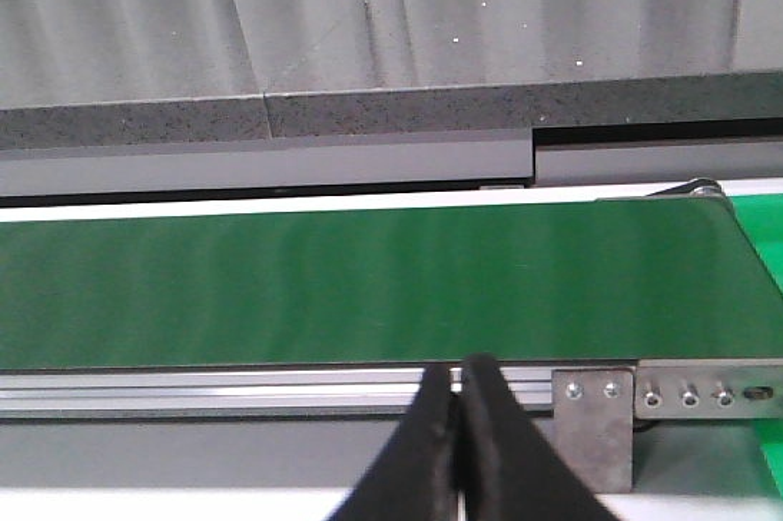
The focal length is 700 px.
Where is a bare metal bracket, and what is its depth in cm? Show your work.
Position in the image: (593, 398)
Opposite edges: (554, 430), (631, 430)
Size in pixels = 631 − 554 = 77 px
Real size ≈ 3.3 cm
Distance from the camera = focal length × real size ÷ size in pixels = 700 × 3.3 ÷ 77 = 30.0 cm
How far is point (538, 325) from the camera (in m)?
0.320
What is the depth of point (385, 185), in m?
0.629
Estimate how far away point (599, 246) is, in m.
0.379
